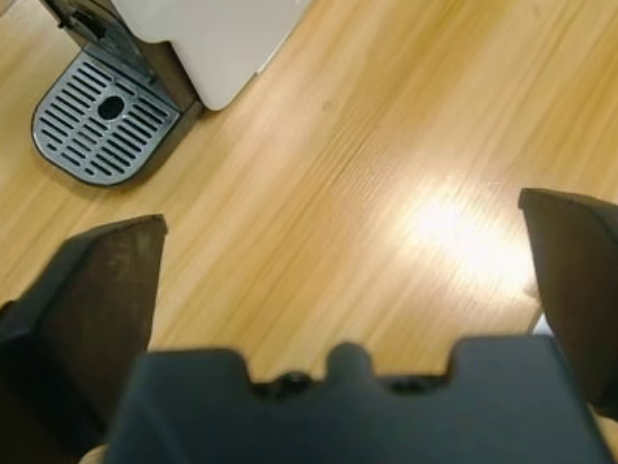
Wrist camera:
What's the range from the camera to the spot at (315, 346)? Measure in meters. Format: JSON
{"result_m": 0.321}
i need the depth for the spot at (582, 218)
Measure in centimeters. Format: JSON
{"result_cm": 9.2}
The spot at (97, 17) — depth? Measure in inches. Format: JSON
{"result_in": 9.8}
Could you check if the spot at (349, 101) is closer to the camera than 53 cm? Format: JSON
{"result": true}
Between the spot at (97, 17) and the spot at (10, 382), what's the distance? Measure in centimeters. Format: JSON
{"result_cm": 22.9}
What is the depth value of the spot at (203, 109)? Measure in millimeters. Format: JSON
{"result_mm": 349}
